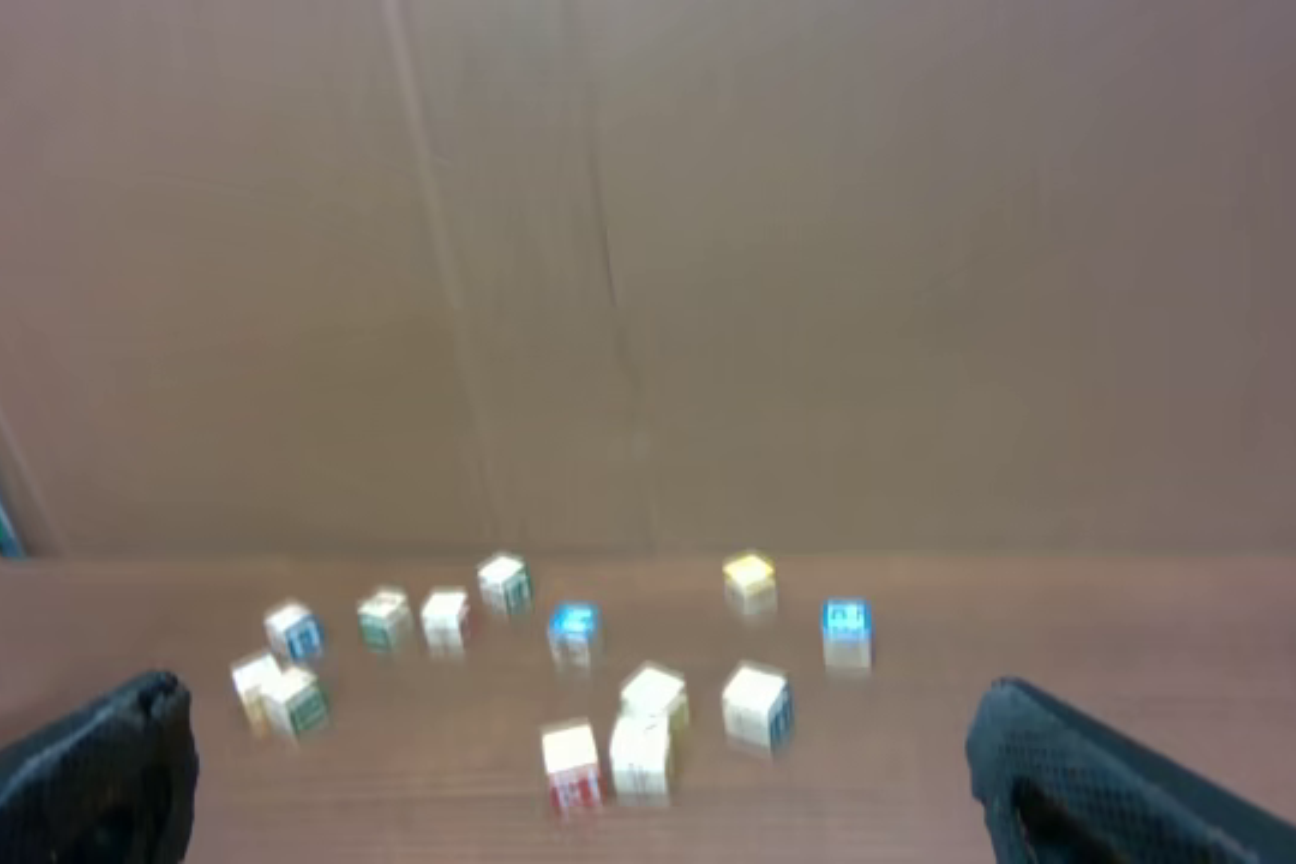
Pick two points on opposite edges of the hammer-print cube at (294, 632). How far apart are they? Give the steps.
Real size ≈ 5.3 cm
Edges: (272, 610), (318, 656)
Apparent size = sqrt((318 - 272)^2 + (656 - 610)^2) = 65 px
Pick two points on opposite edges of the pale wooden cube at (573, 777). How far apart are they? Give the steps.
Real size ≈ 4.7 cm
Edges: (564, 723), (580, 810)
Apparent size = sqrt((580 - 564)^2 + (810 - 723)^2) = 88 px
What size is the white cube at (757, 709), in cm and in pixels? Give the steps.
Real size ≈ 4.8 cm
Edges: (757, 666), (757, 750)
Apparent size = 750 - 666 = 84 px
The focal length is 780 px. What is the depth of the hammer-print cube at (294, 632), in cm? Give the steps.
Depth = focal length * real size / apparent size = 780 * 5.3 / 65 = 63.6 cm
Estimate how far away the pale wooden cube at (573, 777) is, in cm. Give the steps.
Depth = focal length * real size / apparent size = 780 * 4.7 / 88 = 41.7 cm
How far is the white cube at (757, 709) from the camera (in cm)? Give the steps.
Depth = focal length * real size / apparent size = 780 * 4.8 / 84 = 44.6 cm
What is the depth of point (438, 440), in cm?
70.2
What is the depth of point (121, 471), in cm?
83.8
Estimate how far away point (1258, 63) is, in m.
0.446
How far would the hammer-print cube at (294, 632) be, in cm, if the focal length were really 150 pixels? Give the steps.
Depth = focal length * real size / apparent size = 150 * 5.3 / 65 = 12.2 cm
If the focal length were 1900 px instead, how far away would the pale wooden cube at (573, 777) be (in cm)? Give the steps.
Depth = focal length * real size / apparent size = 1900 * 4.7 / 88 = 101.5 cm
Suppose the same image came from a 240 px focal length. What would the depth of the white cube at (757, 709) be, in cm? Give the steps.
Depth = focal length * real size / apparent size = 240 * 4.8 / 84 = 13.7 cm
